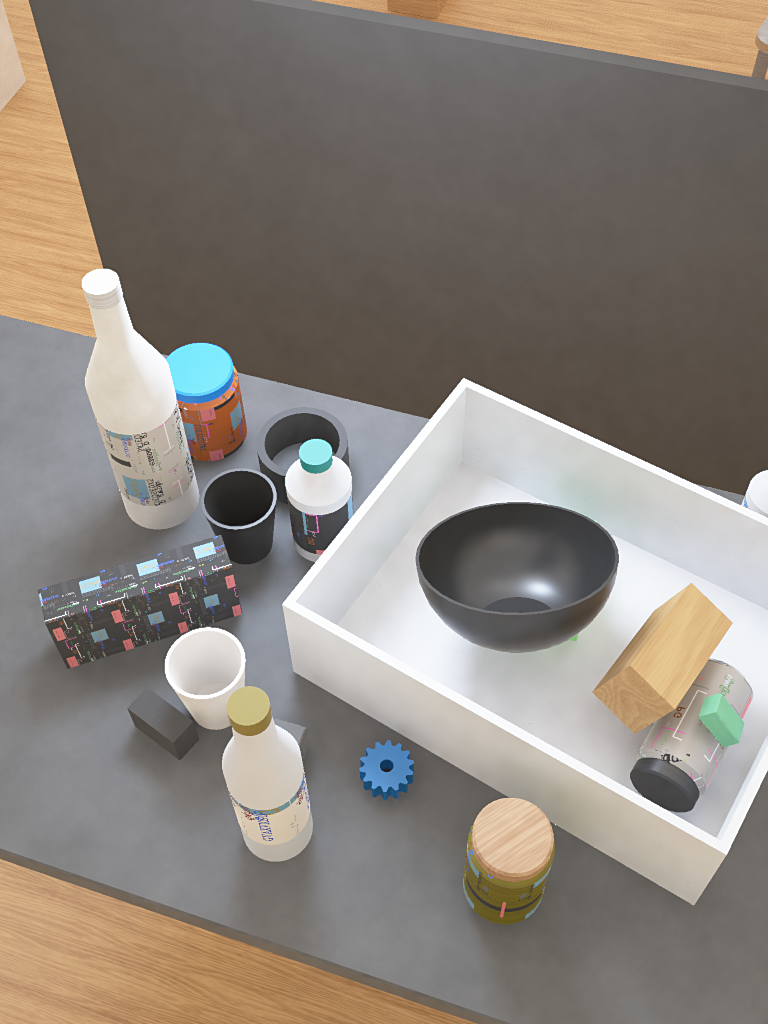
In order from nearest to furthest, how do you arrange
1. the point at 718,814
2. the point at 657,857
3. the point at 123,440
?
the point at 657,857
the point at 718,814
the point at 123,440

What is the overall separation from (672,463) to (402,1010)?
2.943ft

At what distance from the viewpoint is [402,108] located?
139.4 cm

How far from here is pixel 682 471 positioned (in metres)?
1.74

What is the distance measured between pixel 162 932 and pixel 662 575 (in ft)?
3.51

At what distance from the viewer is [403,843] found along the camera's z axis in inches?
39.11

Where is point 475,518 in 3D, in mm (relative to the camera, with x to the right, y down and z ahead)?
(84, 6, 1084)

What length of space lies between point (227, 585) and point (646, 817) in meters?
0.42

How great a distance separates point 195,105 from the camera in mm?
1492

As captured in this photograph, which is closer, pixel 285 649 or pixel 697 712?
pixel 697 712

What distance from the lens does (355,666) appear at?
3.279 feet

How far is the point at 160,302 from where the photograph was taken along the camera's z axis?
182.3 centimetres

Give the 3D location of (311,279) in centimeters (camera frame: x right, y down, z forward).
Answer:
(-10.3, -33.0, 167.4)

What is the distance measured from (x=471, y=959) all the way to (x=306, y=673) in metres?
0.29

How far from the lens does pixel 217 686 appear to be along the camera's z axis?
3.535ft

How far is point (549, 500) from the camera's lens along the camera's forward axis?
1188 mm

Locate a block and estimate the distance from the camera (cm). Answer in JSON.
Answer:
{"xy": [163, 723], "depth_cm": 102.0}

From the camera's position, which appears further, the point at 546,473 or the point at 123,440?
the point at 546,473
